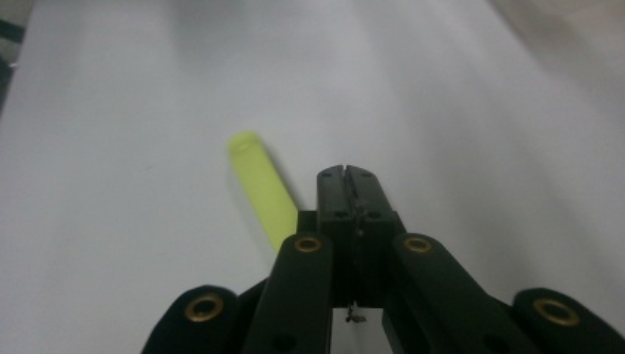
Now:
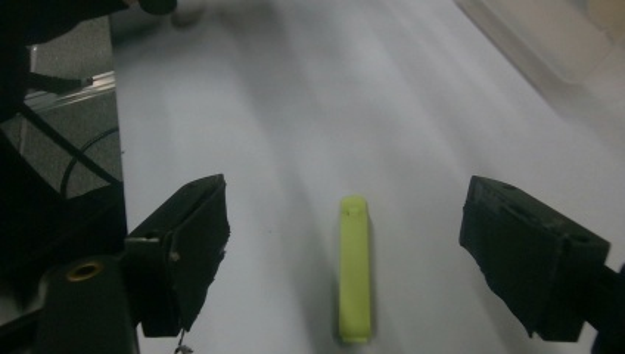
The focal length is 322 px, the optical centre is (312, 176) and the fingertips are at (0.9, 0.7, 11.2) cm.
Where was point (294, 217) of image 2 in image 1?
[180, 154]
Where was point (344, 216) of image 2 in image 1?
[235, 152]
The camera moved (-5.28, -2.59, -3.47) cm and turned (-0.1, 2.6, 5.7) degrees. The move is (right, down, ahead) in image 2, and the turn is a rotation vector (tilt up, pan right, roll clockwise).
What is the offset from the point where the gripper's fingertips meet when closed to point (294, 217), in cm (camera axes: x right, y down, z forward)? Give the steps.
Same point in image 1: (180, 154)
Lens distortion: small
Corrected for the turn = (180, 154) rotated by (0.1, -2.6, -5.7) degrees = (161, 167)
Parallax in x = 161 - 294 = -133 px
Pixels from centre = 161 - 312 = -151 px
Depth = (focal length * move right - pixels from centre * move ahead) / parallax = (322 * (-5.28) - (-151) * (-3.47)) / (-133) = (-1700.16 - 523.97) / (-133) = -2224.13 / (-133) = 16.7 cm
Right of the camera = (x - centre x) * depth / focal length = (294 - 312) * 16.7 / 322 = -0.9 cm
Down from the camera = (y - centre y) * depth / focal length = (217 - 176) * 16.7 / 322 = 2.1 cm
From the fingertips = (right, down, depth) - fingertips = (-0.9, 2.1, 16.7) - (0.9, 0.7, 11.2) = (-1.8, 1.4, 5.5) cm
Between the fingers? no
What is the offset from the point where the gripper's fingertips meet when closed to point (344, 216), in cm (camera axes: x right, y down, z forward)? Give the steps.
Same point in image 1: (235, 152)
Lens distortion: small
Corrected for the turn = (235, 152) rotated by (0.1, -2.6, -5.7) degrees = (217, 160)
Parallax in x = 217 - 344 = -127 px
Pixels from centre = 217 - 312 = -95 px
Depth = (focal length * move right - pixels from centre * move ahead) / parallax = (322 * (-5.28) - (-95) * (-3.47)) / (-127) = (-1700.16 - 329.65) / (-127) = -2029.81 / (-127) = 16.0 cm
Right of the camera = (x - centre x) * depth / focal length = (344 - 312) * 16.0 / 322 = 1.6 cm
Down from the camera = (y - centre y) * depth / focal length = (216 - 176) * 16.0 / 322 = 2.0 cm
From the fingertips = (right, down, depth) - fingertips = (1.6, 2.0, 16.0) - (0.9, 0.7, 11.2) = (0.7, 1.3, 4.8) cm
Between the fingers? no
